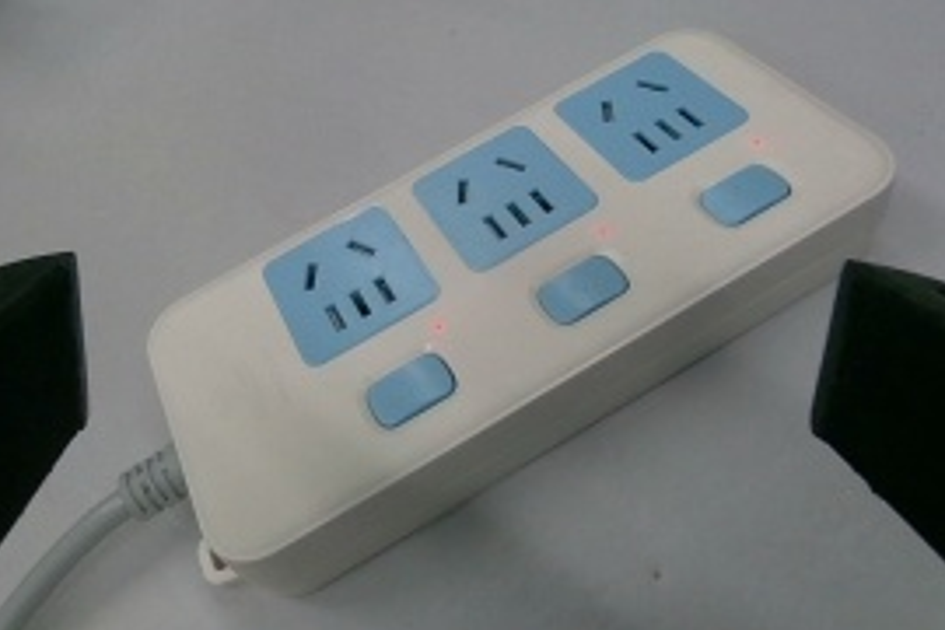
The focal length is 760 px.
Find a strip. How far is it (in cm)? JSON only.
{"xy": [519, 274], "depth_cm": 16.7}
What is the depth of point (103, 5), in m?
0.359
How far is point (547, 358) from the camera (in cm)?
15.3
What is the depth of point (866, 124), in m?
0.203
